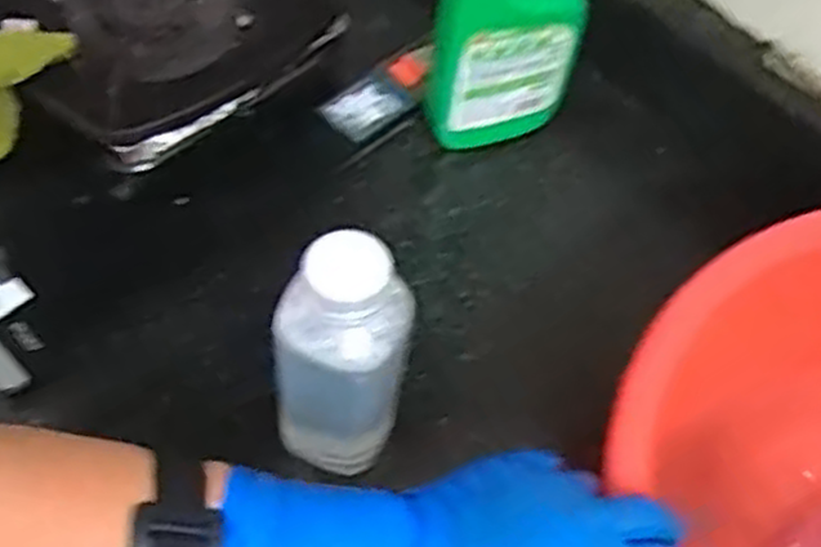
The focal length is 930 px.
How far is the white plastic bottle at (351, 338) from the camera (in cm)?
49.8
